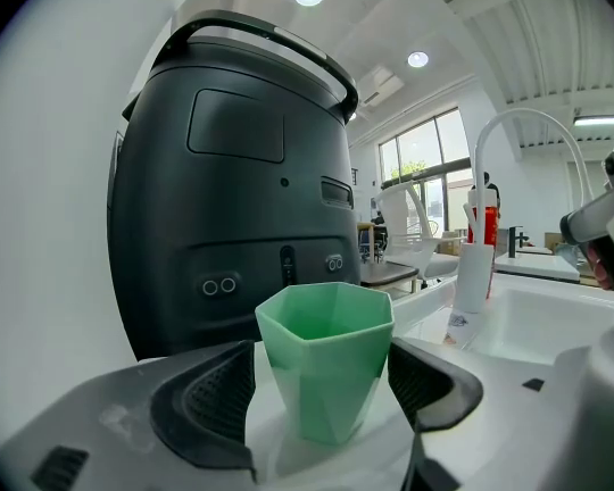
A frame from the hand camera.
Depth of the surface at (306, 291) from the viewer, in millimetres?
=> 115 millimetres.
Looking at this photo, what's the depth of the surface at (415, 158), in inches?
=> 189.1 inches.
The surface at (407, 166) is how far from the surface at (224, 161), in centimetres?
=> 663.9 centimetres.
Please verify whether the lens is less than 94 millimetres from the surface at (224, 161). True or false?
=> False.
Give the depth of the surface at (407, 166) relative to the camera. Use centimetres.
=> 514.8 centimetres.
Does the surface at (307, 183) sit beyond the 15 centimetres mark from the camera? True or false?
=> True.
